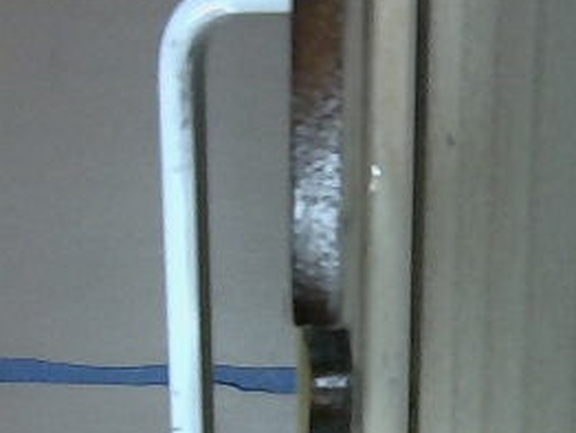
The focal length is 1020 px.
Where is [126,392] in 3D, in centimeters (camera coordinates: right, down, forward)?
(-6.2, 6.8, 40.2)

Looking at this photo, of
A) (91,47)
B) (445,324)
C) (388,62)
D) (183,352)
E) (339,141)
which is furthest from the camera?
(91,47)

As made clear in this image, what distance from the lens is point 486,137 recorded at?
0.249m

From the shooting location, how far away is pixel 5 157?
0.392 m

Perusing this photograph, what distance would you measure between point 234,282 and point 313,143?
21.0cm

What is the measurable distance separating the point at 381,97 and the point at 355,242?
31 mm

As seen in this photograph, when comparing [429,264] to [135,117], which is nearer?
[429,264]

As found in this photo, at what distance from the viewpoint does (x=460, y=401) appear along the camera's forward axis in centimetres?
26.1

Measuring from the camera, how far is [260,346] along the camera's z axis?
1.291 ft

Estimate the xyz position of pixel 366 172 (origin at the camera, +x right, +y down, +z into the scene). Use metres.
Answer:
(0.016, -0.009, 0.210)

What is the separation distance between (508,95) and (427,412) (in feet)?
0.276

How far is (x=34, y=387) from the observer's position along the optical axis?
0.406 meters

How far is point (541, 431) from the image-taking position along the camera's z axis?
260 mm

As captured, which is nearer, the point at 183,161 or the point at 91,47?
the point at 183,161

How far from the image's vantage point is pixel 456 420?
0.859ft

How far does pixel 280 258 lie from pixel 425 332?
134mm

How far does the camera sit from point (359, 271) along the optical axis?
0.206 meters

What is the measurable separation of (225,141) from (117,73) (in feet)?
0.146

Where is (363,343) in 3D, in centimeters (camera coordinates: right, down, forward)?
(1.6, 2.7, 21.7)

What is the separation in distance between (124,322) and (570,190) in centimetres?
20.4

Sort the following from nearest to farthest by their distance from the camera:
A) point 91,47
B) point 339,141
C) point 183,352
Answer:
point 339,141 < point 183,352 < point 91,47

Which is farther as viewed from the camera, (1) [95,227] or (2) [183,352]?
(1) [95,227]

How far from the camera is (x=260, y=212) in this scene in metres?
0.385
